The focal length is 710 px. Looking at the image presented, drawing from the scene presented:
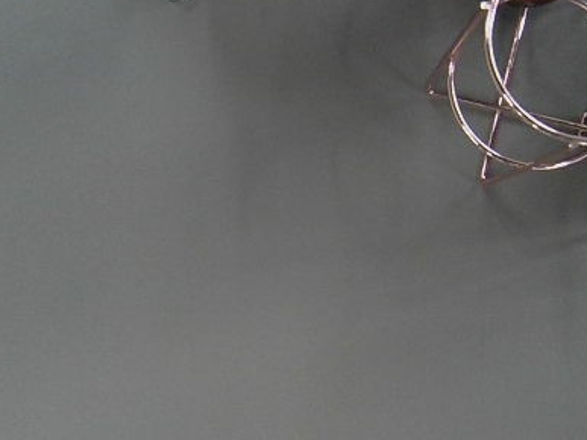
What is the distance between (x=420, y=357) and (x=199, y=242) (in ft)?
0.466

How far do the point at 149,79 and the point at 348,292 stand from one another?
6.67 inches

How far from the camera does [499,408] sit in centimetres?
39.9

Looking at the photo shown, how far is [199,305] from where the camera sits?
40.2cm

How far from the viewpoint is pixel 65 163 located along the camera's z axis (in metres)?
0.409

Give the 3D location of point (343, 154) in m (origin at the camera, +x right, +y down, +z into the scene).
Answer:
(0.028, -0.038, 0.414)

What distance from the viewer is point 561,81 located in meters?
0.422

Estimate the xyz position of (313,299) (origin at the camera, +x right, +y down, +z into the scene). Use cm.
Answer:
(1.1, 4.6, 40.4)

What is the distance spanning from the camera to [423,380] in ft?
1.313

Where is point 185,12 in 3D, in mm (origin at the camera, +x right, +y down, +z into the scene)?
(-63, -121, 421)

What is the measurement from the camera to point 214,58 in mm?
418

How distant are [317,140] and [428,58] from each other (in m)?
0.079

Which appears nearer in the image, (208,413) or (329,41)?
(208,413)

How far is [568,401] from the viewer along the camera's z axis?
1.315ft

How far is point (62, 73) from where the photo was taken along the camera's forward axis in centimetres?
41.5

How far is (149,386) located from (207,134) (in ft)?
0.492

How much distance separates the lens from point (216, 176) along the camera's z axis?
41.0 centimetres

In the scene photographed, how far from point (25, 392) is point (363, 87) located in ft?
0.867

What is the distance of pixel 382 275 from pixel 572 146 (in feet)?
0.418
